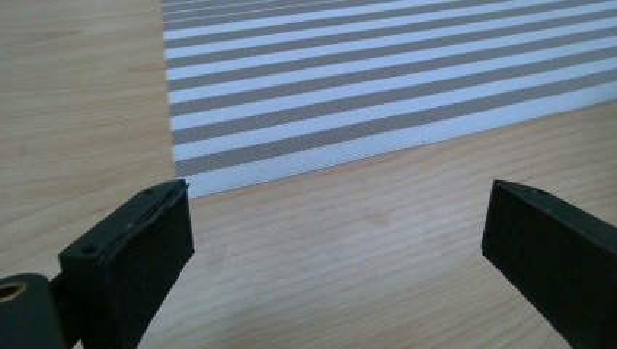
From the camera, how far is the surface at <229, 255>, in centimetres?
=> roughly 15.3 cm
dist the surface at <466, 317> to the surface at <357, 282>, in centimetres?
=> roughly 5.1 cm
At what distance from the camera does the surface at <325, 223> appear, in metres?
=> roughly 0.164 m
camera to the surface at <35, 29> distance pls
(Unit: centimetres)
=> roughly 23.2 cm
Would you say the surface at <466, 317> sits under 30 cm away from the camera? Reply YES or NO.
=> YES
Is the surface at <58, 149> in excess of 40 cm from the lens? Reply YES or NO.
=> NO
